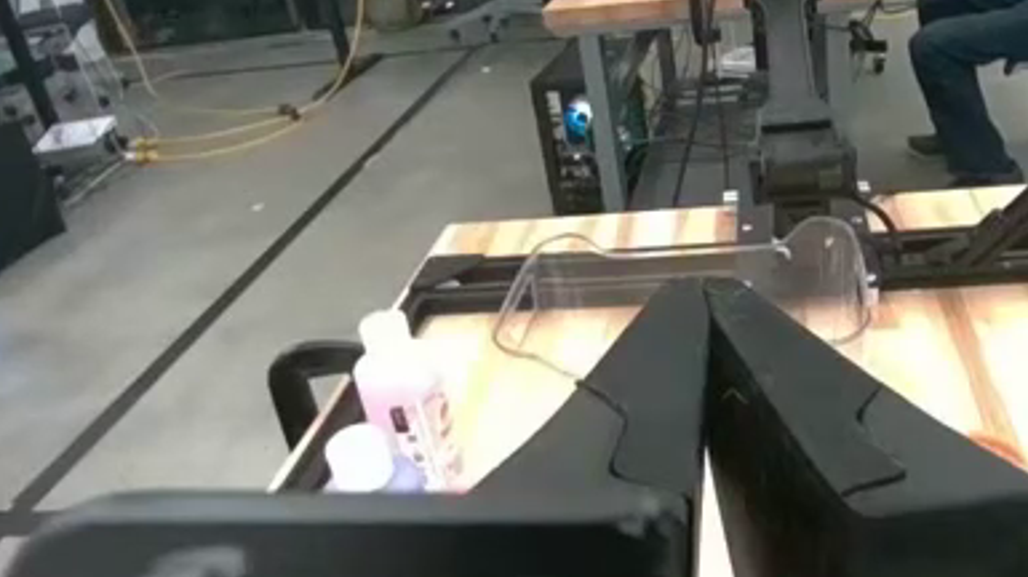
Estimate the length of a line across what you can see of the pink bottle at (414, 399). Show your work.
Actual size ≈ 4.6 cm
Endpoints: (367, 416), (442, 389)
Apparent size = √((442 - 367)² + (416 - 389)²) = 80 px
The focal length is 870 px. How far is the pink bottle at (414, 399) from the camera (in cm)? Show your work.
Depth = focal length · actual size / apparent size = 870 · 4.6 / 80 = 50.0 cm
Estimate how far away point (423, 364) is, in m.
0.522
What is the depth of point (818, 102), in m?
0.761
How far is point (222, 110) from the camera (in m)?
4.224
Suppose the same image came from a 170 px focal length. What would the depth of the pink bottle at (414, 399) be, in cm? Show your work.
Depth = focal length · actual size / apparent size = 170 · 4.6 / 80 = 9.8 cm
